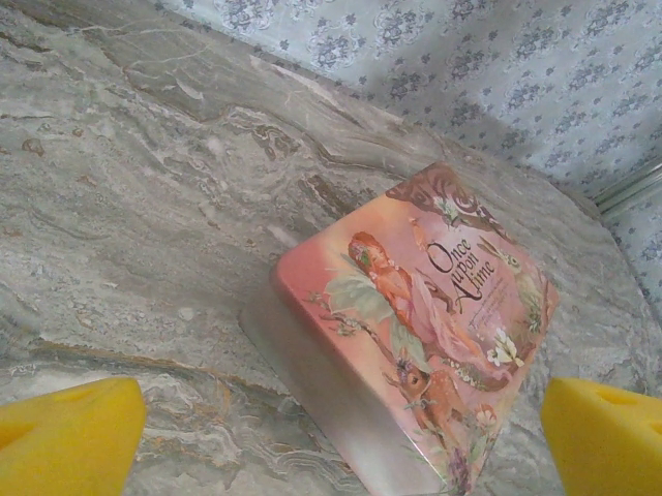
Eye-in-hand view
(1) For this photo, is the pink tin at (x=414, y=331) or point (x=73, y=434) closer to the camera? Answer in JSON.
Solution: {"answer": "point (x=73, y=434)"}
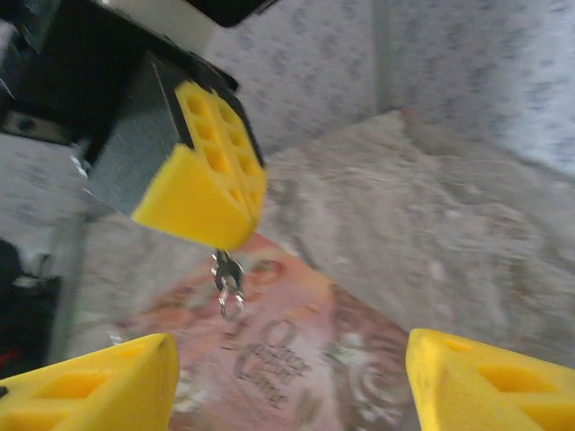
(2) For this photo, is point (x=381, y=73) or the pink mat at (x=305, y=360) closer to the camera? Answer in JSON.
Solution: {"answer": "pink mat at (x=305, y=360)"}
